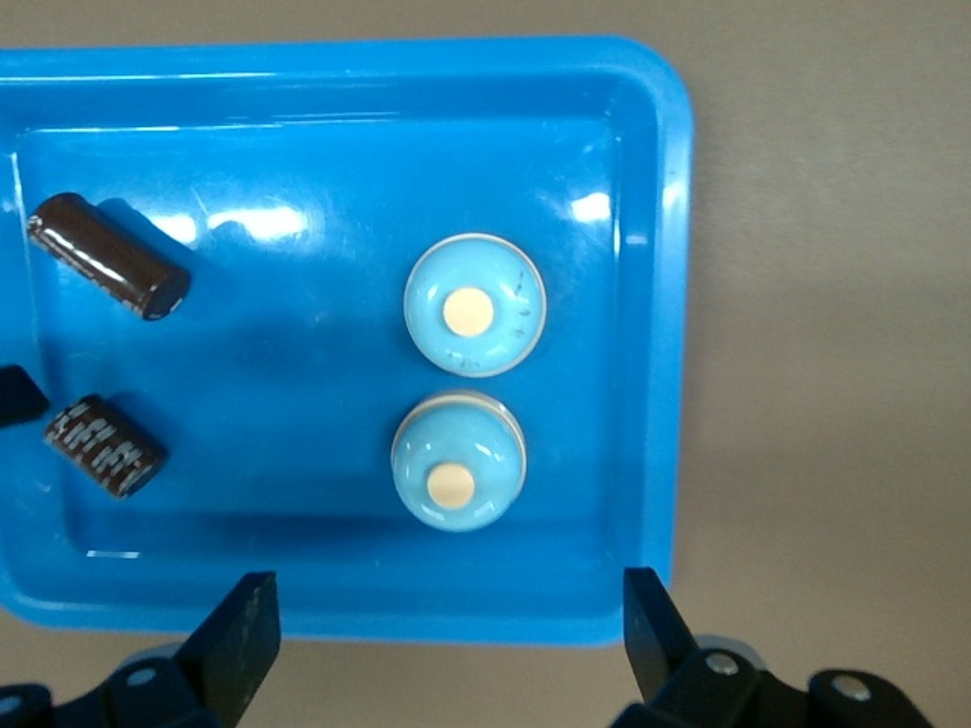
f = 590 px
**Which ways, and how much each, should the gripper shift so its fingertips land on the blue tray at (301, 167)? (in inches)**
2.9 inches left, 5.4 inches up, 4.9 inches forward.

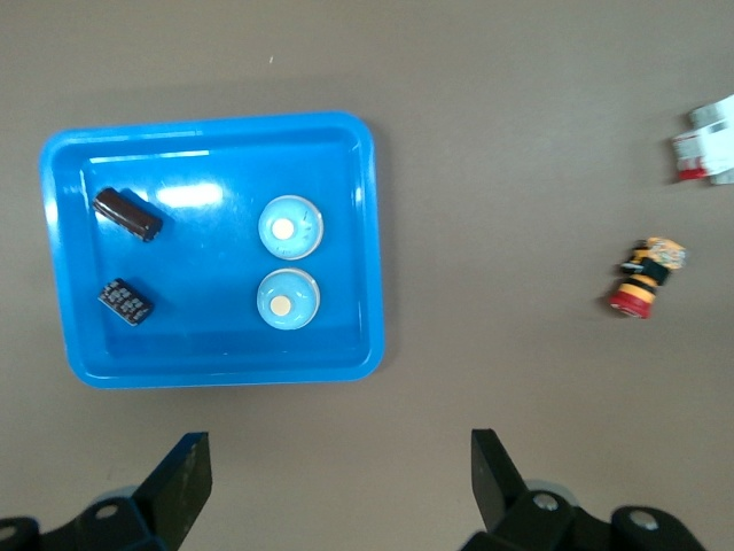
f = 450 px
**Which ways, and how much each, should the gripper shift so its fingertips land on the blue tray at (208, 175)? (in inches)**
6.0 inches left, 5.1 inches up, 12.2 inches forward.

